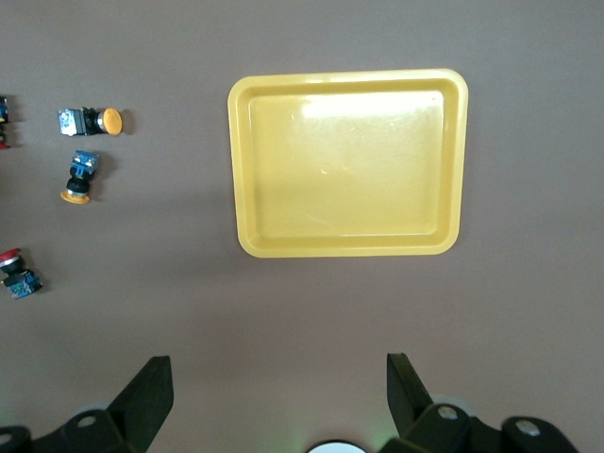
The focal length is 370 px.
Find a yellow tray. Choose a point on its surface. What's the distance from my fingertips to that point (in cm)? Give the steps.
Where the fingertips would meet: at (280, 360), depth ~ 16.4 cm
Yellow tray: at (241, 160), depth ~ 53.8 cm
Forward = object depth - fingertip depth = 53.8 - 16.4 = 37.4 cm
Right of the fingertips ~ -8.2 cm
Down from the fingertips ~ -15.9 cm
Total distance = sqrt(forward**2 + right**2 + down**2) = sqrt(37.4**2 + (-8.2)**2 + (-15.9)**2) = 41.5 cm
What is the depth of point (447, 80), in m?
0.50
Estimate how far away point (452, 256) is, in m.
0.58
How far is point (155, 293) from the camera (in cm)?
61.7
